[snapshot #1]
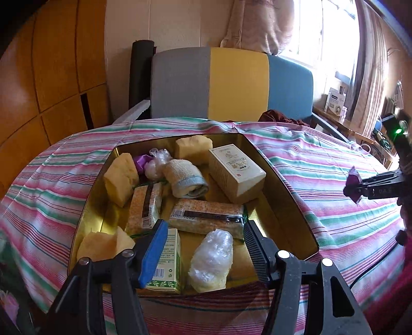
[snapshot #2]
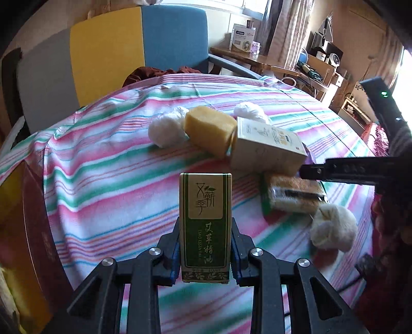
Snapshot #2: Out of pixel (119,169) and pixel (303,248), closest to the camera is pixel (303,248).
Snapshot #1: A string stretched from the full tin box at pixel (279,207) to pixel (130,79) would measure 1.194 m.
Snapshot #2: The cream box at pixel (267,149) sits 0.174 m from the camera.
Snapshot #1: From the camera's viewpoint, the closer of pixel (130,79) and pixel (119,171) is pixel (119,171).
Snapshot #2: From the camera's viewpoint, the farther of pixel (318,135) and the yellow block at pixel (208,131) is pixel (318,135).
